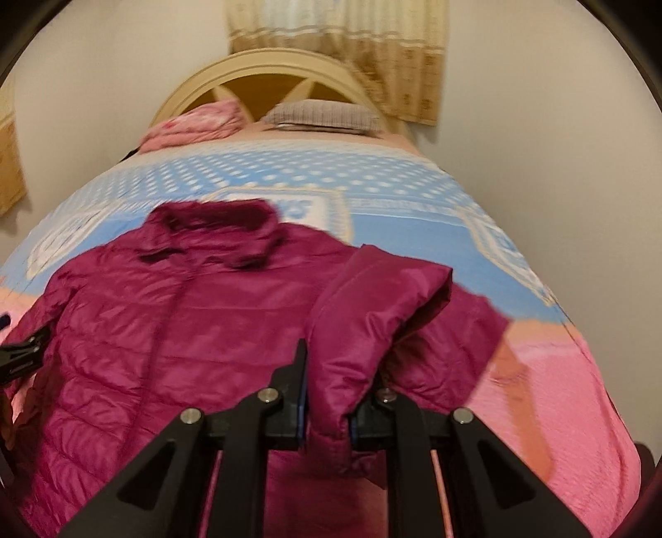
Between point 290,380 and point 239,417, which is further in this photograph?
point 290,380

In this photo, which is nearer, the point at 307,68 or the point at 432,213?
the point at 432,213

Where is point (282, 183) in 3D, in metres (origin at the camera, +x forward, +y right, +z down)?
(0.560, -0.095, -0.232)

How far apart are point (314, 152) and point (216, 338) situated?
0.761m

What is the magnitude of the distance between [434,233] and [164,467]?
482 millimetres

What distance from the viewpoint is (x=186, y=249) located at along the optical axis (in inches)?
12.32

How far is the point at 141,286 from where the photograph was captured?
258 millimetres

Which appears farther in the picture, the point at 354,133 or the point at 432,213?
the point at 354,133

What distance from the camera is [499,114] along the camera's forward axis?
3.485 feet

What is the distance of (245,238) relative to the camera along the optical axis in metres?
0.350

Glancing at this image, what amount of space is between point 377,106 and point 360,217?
1.261m

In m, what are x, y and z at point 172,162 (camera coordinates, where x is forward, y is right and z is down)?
(0.731, -0.548, -0.435)

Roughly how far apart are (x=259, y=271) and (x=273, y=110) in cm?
121.6

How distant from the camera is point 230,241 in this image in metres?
0.346

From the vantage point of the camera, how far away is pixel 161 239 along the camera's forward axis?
11.99 inches

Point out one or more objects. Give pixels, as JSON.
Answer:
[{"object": "cream arched headboard", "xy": [265, 66]}]

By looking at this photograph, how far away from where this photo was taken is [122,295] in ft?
0.789

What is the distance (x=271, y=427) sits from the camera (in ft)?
0.216
